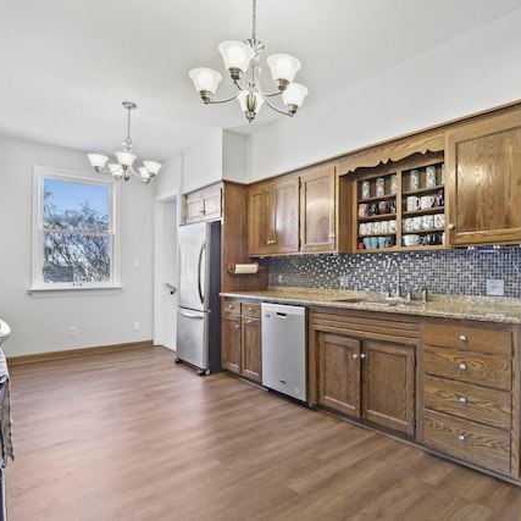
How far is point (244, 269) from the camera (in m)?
4.352
